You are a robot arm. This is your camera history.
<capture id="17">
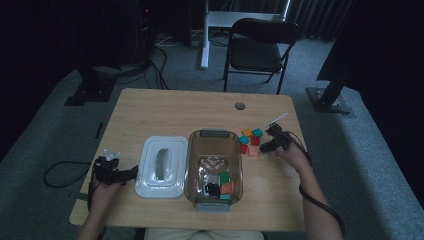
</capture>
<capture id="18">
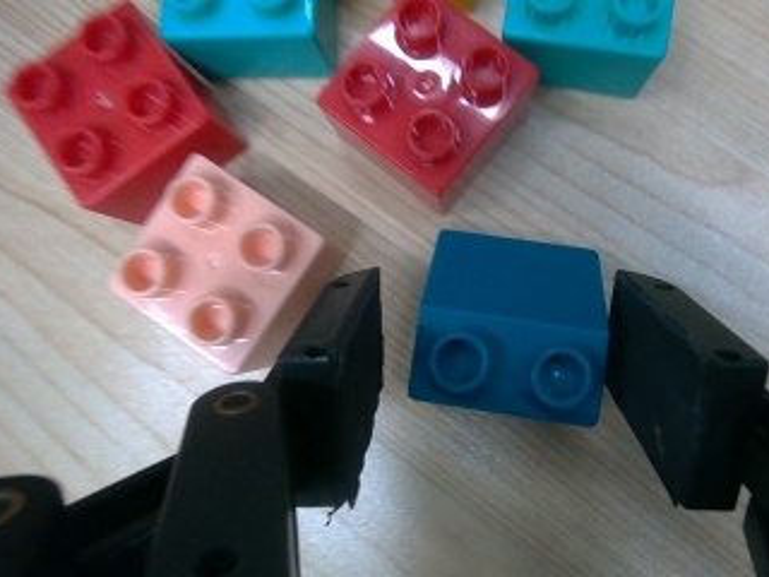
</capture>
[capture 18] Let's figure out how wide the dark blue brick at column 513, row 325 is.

approximately 31 mm

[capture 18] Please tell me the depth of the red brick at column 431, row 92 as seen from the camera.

approximately 100 mm

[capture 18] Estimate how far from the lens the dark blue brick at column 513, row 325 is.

approximately 86 mm

